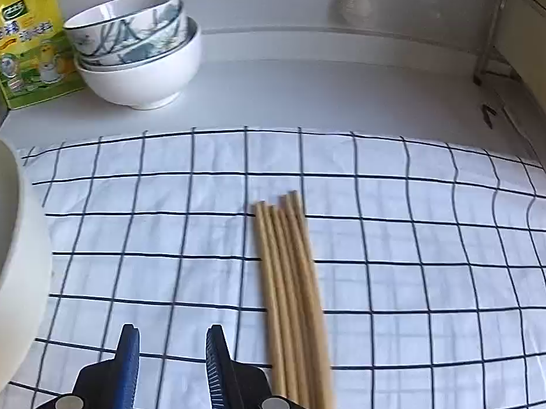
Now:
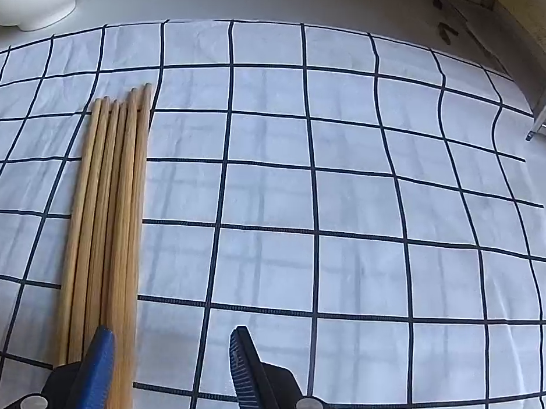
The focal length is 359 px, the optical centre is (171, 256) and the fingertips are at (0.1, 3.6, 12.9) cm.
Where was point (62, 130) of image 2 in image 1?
[231, 230]
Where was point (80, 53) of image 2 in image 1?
[225, 153]
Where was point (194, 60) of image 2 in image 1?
[328, 170]
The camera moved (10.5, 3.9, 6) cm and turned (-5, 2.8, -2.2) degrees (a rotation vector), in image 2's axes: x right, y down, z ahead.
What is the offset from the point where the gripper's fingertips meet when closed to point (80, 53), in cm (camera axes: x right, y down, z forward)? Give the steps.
Same point in image 1: (225, 153)
Lens distortion: too large to triangulate
Depth by eye ≈ 23.3 cm
Right of the camera ≈ -6.9 cm
Down from the camera ≈ -15.3 cm
Offset = (right, down, depth) - fingertips = (-6.9, -15.3, 23.3) - (0.1, 3.6, 12.9) = (-7.0, -18.9, 10.4) cm
Is that point where the fingertips would close? no
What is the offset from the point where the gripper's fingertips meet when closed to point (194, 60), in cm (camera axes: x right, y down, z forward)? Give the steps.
Same point in image 1: (328, 170)
Lens distortion: too large to triangulate
Depth by eye ≈ 21.2 cm
Right of the camera ≈ 1.5 cm
Down from the camera ≈ -13.0 cm
Offset = (right, down, depth) - fingertips = (1.5, -13.0, 21.2) - (0.1, 3.6, 12.9) = (1.4, -16.6, 8.3) cm
Is that point where the fingertips would close? no
